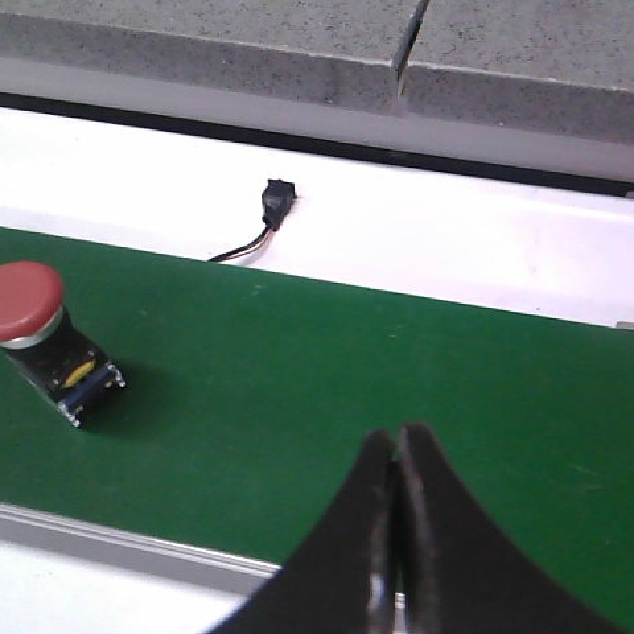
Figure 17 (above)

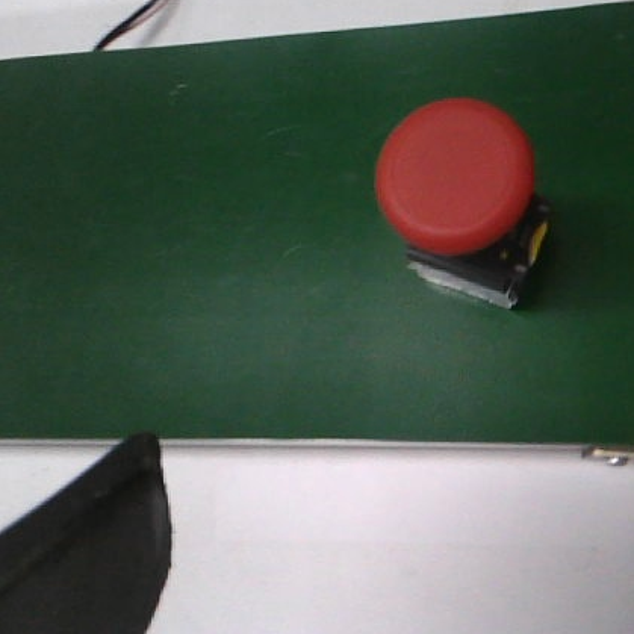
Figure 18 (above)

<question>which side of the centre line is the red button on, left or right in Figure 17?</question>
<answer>left</answer>
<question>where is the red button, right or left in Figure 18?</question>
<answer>right</answer>
